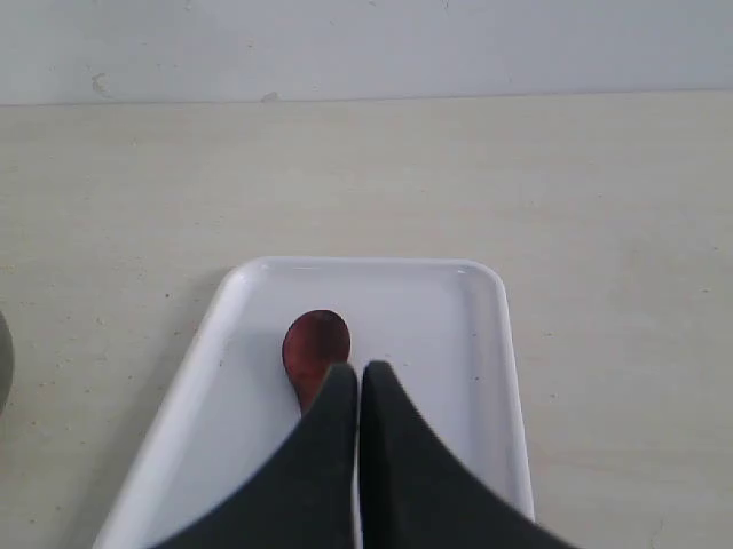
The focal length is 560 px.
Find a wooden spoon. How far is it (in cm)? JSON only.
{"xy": [315, 347], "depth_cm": 33.7}
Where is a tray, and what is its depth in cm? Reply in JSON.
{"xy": [457, 333], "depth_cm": 36.4}
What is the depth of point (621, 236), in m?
0.438
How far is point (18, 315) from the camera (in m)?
0.406
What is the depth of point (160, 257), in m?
0.451
